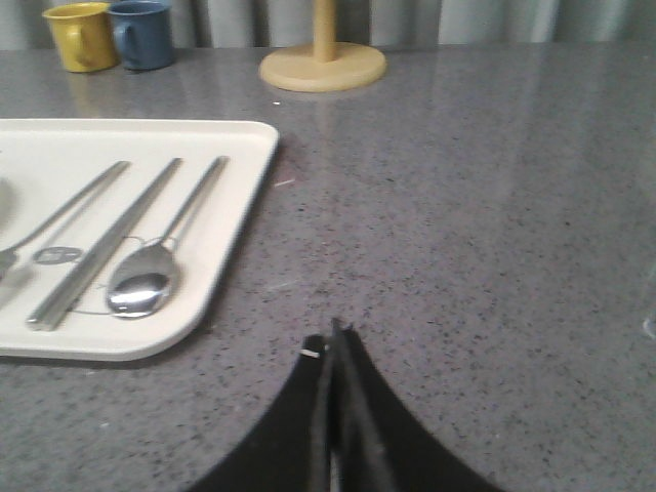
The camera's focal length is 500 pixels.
In this photo, of the surface at (531, 285) and the surface at (250, 187), the one closer to the camera is the surface at (531, 285).
Seen from the camera, the surface at (435, 425) lies at a depth of 0.213 meters.
The picture puts the surface at (514, 173) at a depth of 0.383 meters.
The Euclidean distance from the surface at (250, 187) to the surface at (173, 182) measures 0.061 meters.
